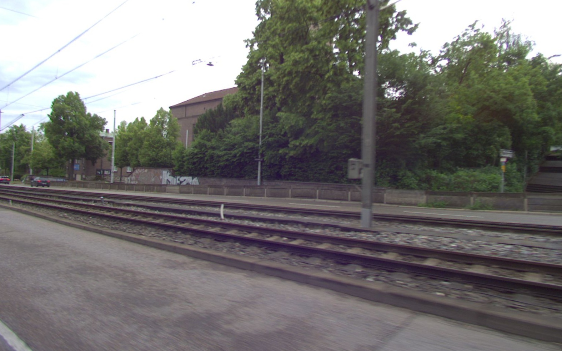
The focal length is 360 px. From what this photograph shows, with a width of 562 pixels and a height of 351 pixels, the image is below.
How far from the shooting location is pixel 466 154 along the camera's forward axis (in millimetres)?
25408

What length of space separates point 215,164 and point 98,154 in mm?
40920

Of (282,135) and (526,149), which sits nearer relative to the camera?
(282,135)

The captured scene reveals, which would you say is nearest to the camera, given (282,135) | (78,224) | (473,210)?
(78,224)

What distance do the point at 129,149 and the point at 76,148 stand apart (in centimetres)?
1088

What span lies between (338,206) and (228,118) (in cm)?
1702

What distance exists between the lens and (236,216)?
11805 millimetres

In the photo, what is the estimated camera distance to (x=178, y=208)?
1525 cm

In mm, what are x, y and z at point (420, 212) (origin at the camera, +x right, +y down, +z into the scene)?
(6713, 1746, 17880)

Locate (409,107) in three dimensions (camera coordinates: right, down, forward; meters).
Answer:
(8.88, -4.62, 25.47)

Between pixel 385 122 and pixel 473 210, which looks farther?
pixel 385 122

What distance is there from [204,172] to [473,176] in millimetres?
21578

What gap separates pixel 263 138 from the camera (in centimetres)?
2779

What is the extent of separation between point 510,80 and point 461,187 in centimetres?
721

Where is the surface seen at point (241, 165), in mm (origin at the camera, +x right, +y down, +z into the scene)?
(-3354, -807, 29402)

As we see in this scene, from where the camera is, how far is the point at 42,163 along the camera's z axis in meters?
66.0

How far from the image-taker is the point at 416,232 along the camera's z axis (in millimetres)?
8706

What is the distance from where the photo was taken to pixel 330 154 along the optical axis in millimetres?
28811

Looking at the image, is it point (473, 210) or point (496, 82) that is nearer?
point (473, 210)

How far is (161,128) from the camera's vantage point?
2044 inches

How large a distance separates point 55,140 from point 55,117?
3922 millimetres

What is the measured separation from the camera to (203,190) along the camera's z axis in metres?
29.8

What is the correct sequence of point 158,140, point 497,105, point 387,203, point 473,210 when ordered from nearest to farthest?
point 473,210 < point 387,203 < point 497,105 < point 158,140
